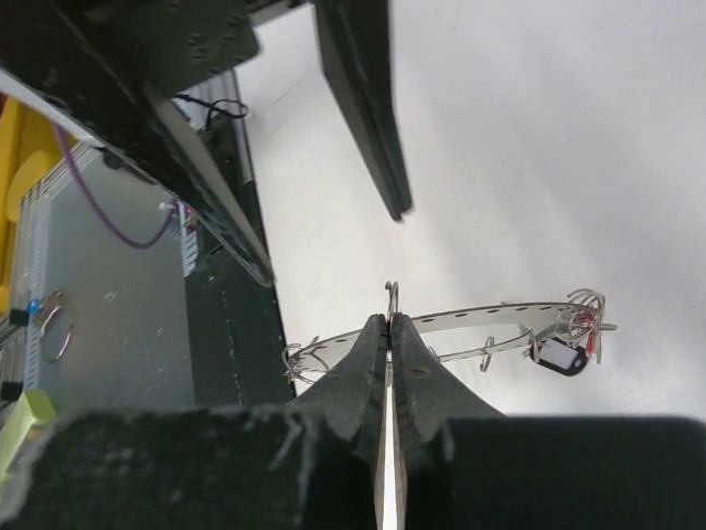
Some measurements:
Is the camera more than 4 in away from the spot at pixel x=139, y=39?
Yes
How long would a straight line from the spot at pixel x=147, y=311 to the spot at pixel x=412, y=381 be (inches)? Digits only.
23.5
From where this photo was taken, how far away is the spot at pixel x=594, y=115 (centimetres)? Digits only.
34.8
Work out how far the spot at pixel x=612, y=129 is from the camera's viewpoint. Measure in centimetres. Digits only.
33.7
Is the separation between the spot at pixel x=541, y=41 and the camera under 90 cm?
Yes
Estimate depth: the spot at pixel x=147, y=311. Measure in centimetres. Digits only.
62.3
